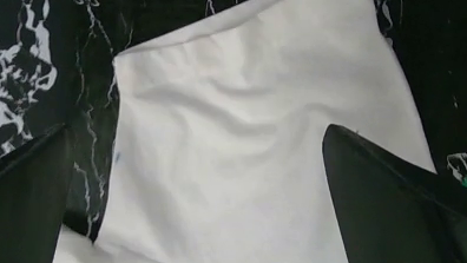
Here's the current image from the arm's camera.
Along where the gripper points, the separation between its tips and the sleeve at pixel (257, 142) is 80mm.
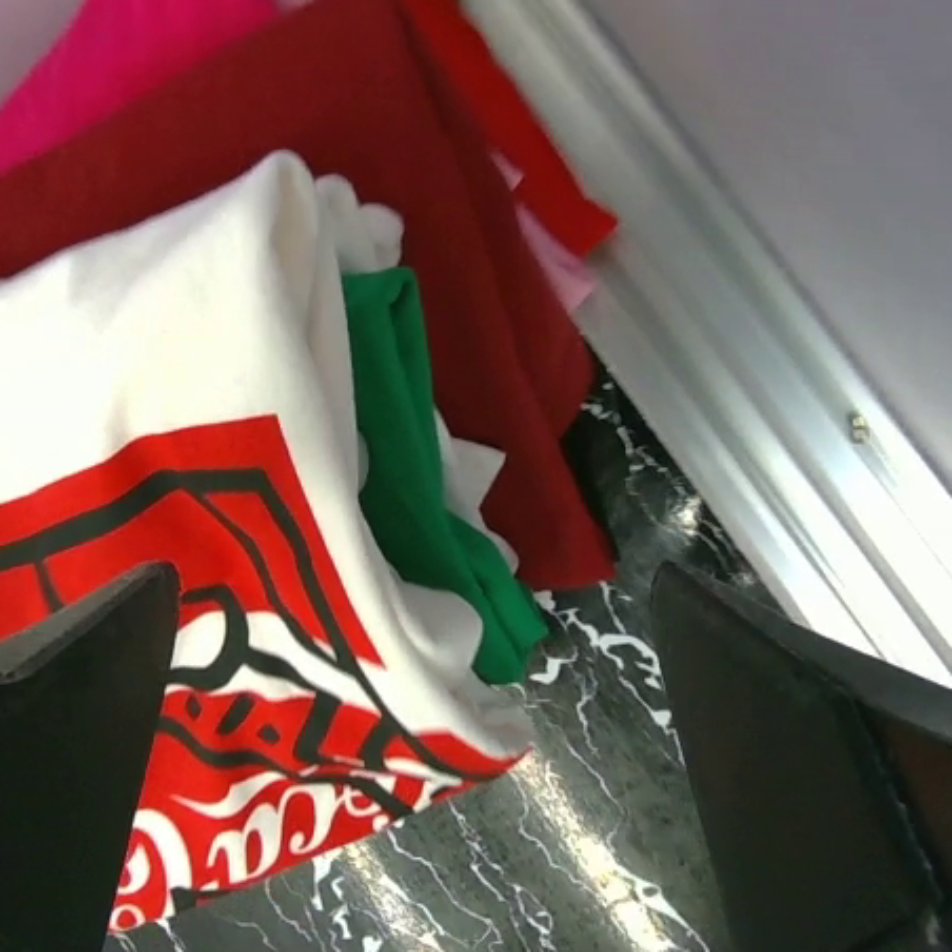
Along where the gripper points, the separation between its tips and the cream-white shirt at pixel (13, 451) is 59mm.
